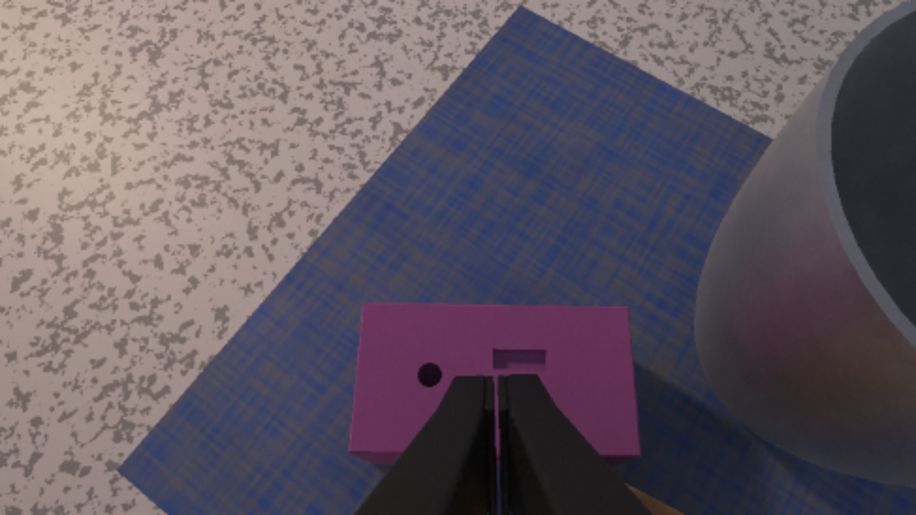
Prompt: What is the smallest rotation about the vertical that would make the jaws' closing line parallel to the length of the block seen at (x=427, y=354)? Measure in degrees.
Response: 2

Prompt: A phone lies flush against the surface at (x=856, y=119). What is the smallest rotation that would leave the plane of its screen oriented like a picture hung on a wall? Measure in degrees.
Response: 3

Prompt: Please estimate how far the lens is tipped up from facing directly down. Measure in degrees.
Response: 21

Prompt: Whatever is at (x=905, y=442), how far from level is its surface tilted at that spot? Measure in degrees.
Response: 89

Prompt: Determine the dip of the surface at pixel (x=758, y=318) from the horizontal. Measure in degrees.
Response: 87

